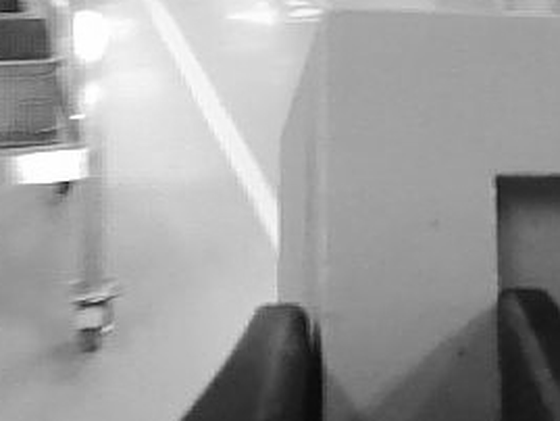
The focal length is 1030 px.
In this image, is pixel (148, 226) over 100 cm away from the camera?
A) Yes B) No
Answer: A)
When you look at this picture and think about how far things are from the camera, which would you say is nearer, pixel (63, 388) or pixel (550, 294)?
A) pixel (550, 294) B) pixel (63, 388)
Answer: A)
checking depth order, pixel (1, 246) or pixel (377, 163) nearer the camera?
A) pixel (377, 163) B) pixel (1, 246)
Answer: A)
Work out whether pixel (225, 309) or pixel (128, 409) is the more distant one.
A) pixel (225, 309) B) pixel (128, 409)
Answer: A)
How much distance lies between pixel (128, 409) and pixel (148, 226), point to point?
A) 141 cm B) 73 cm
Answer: B)
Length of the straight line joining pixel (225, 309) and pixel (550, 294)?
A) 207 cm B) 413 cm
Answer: A)
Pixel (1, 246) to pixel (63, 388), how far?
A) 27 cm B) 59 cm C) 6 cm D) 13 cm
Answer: B)
